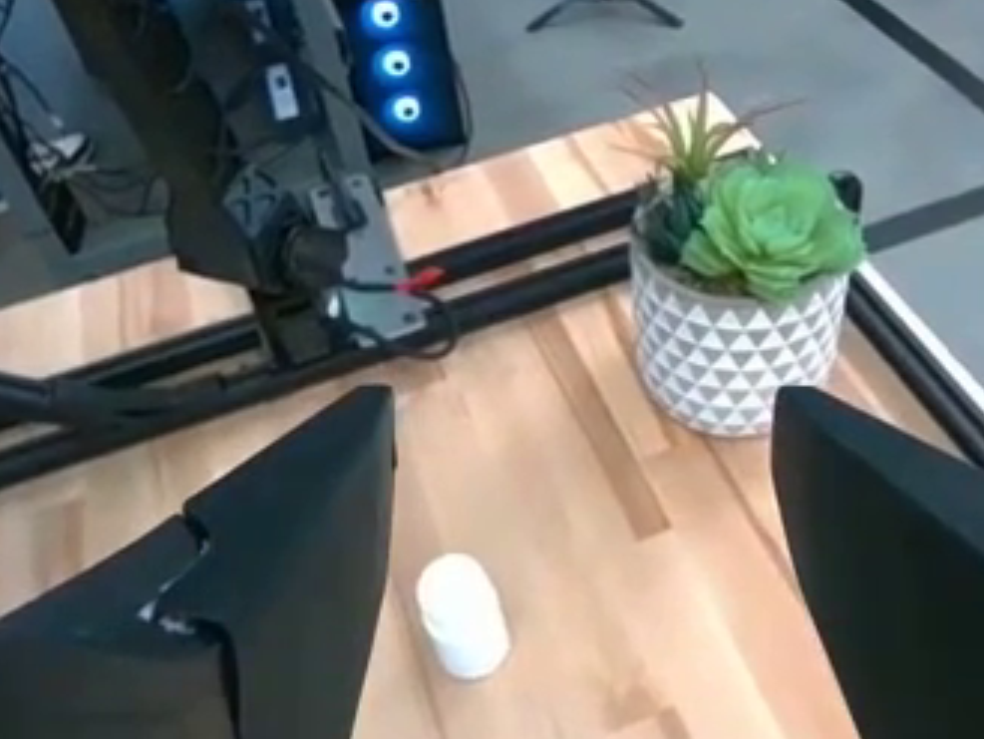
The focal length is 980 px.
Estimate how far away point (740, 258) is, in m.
0.542
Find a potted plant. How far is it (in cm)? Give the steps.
Pixel: (746, 228)
Edge pixels: (632, 248), (843, 287)
Size in the image = sqrt((843 - 632)**2 + (287 - 248)**2) = 215 px
True size ~ 12.3 cm
Distance from the camera = focal length * true size / size in the image = 980 * 12.3 / 215 = 56.1 cm
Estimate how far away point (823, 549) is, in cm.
9.4
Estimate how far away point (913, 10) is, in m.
2.547
